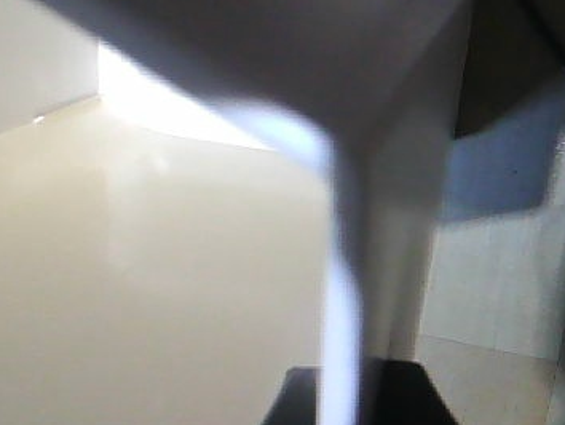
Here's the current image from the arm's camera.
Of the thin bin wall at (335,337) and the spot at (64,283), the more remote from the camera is the spot at (64,283).
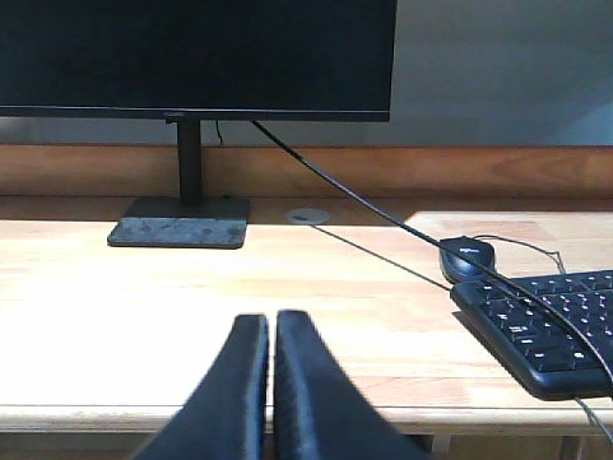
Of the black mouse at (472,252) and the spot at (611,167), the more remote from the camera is the spot at (611,167).
